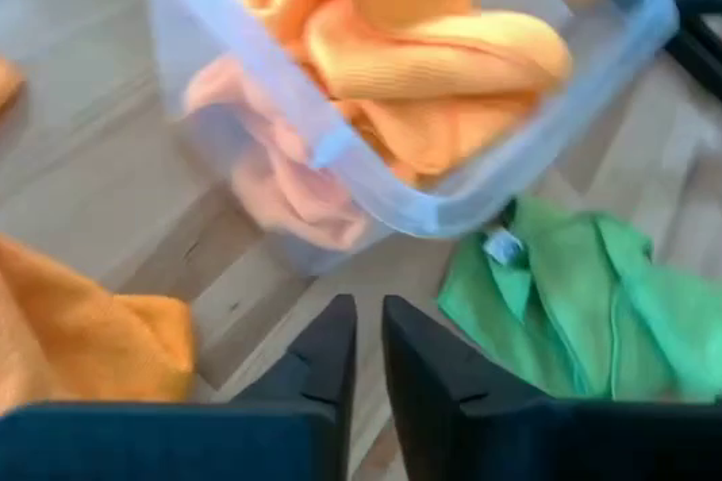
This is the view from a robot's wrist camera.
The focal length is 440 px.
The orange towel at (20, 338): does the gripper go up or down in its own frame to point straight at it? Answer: down
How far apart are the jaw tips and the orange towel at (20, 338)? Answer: approximately 15.5 centimeters
